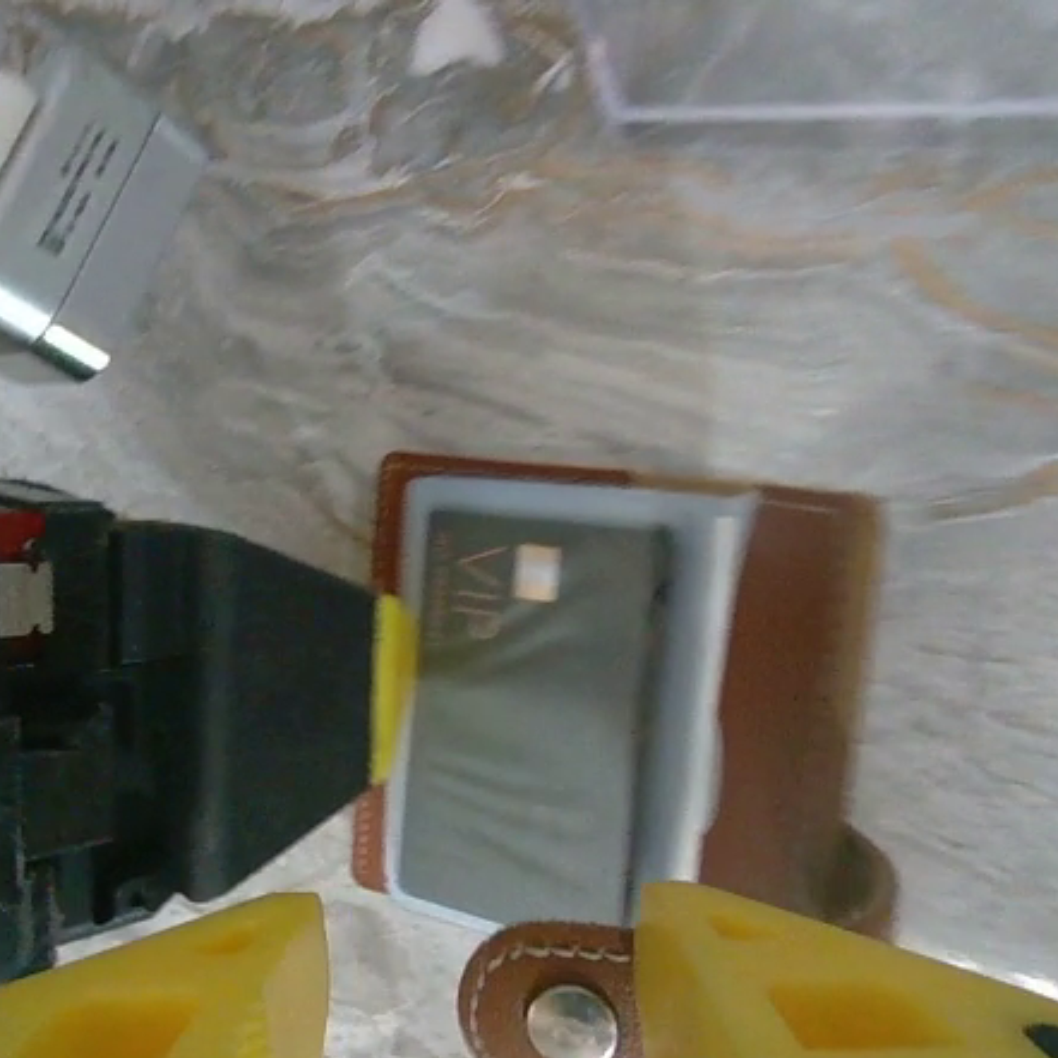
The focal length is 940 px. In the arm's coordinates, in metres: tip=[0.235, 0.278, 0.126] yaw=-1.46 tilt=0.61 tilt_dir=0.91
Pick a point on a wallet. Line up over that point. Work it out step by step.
Wallet: at (780, 845)
Where the gripper would land: (702, 743)
Gap right in the picture ≈ 0.013 m
Gap up in the picture ≈ -0.021 m
Picture right, in the arm's axes = (cos(yaw), sin(yaw)) = (cos(-1.46), sin(-1.46)) = (0.111, -0.994)
Picture up, in the arm's axes = (-sin(yaw), cos(yaw)) = (0.994, 0.111)
Move = gap right × picture right + gap up × picture up = 0.013 × (0.111, -0.994) + (-0.021) × (0.994, 0.111) = (-0.019, -0.015) m
Target = tip + move = (0.235, 0.278) + (-0.019, -0.015) = (0.216, 0.263) m
Length of the move = √((-0.019)² + (-0.015)²) = 0.024 m
Lined up to begin with (within 0.02 m)? 0.024 ≥ 0.02, so no
